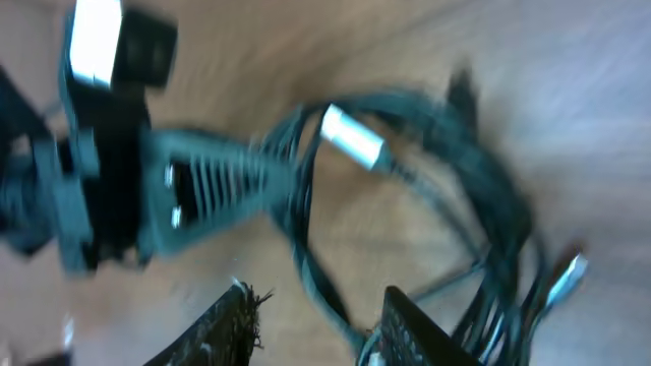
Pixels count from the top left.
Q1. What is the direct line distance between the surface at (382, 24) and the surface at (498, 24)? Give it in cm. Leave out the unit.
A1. 8.4

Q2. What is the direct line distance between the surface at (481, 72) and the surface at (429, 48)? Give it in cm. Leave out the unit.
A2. 4.1

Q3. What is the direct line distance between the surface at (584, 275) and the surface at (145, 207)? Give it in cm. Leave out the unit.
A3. 24.3

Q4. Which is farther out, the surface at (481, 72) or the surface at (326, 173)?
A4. surface at (326, 173)

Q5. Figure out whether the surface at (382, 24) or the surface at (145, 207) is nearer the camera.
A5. surface at (145, 207)

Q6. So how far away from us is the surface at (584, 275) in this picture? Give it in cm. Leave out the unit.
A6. 18.7

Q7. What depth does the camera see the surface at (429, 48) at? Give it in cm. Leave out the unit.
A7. 23.4

